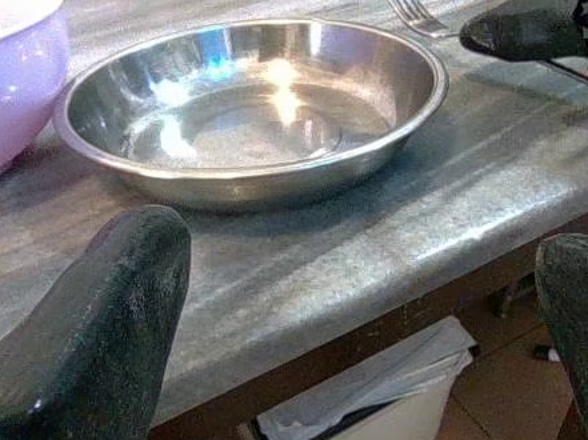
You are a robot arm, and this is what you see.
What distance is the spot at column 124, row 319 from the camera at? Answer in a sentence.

Relative to the camera, the spot at column 124, row 319 sits at a depth of 72 millimetres.

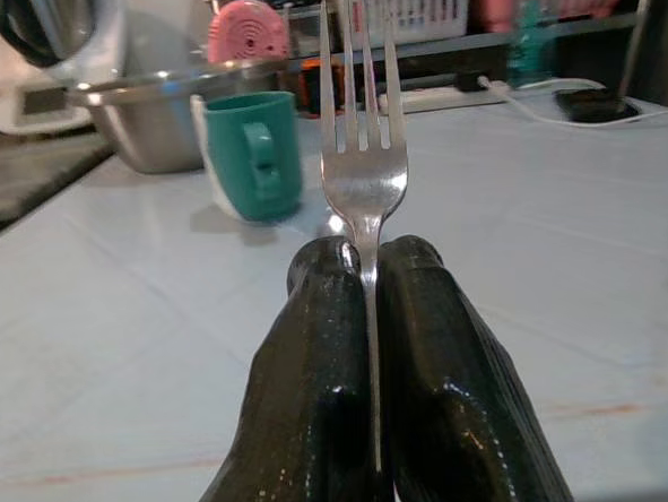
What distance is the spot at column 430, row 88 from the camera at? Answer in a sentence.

Relative to the camera, the spot at column 430, row 88 sits at a depth of 719 millimetres.

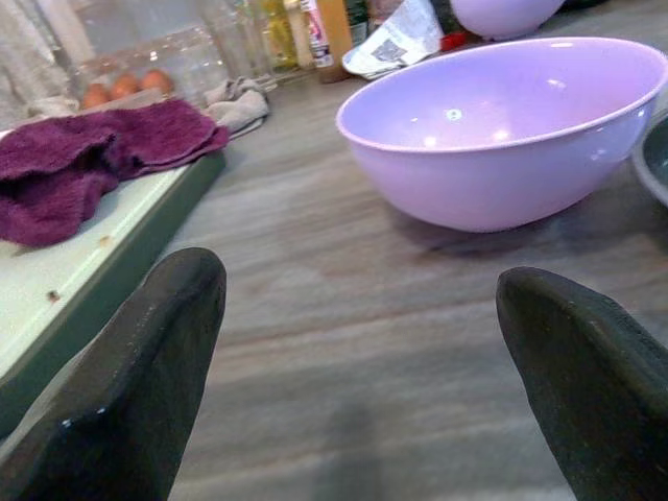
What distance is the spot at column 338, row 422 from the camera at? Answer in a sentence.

Relative to the camera, the spot at column 338, row 422 sits at a depth of 138 millimetres.

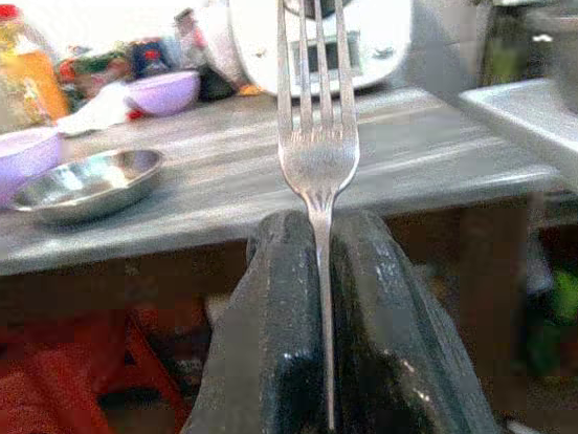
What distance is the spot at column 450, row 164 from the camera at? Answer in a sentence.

Relative to the camera, the spot at column 450, row 164 sits at a depth of 395 millimetres.

